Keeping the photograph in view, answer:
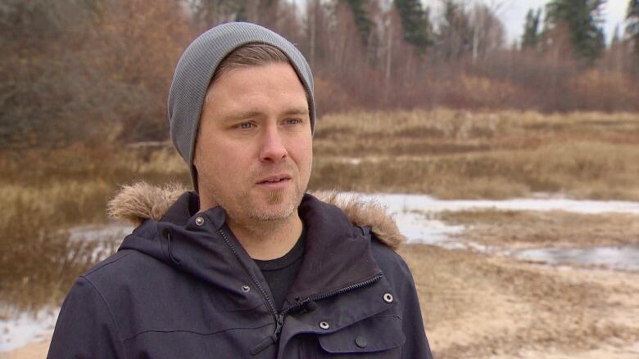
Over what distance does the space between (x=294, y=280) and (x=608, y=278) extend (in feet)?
29.1

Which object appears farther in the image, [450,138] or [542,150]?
[450,138]

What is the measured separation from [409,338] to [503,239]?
10713 millimetres

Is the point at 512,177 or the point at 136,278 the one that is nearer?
the point at 136,278

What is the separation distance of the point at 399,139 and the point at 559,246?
16427 millimetres

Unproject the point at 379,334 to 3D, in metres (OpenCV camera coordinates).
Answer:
(0.15, 0.39, 1.70)

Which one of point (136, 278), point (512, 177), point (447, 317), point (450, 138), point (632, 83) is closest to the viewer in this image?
point (136, 278)

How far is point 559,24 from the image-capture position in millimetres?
54406

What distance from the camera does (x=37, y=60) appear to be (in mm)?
13625

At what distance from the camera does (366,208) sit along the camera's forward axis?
80.6 inches

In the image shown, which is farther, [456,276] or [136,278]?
[456,276]

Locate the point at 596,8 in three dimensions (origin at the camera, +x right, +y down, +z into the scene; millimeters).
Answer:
(21611, -13344, 53469)

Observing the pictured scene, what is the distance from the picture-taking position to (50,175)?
13930 millimetres

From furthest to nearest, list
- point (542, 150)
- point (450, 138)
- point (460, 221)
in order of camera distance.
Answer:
point (450, 138) > point (542, 150) > point (460, 221)

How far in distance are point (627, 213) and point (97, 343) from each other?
49.1 feet

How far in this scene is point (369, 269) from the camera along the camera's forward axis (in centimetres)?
175

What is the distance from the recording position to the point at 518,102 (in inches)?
1578

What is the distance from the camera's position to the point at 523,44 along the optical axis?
2499 inches

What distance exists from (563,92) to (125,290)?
144ft

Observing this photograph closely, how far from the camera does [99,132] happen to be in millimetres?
16406

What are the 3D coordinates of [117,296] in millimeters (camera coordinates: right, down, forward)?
(-449, 261, 1526)

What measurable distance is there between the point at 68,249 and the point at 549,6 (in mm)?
59991

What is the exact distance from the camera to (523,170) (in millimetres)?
19688
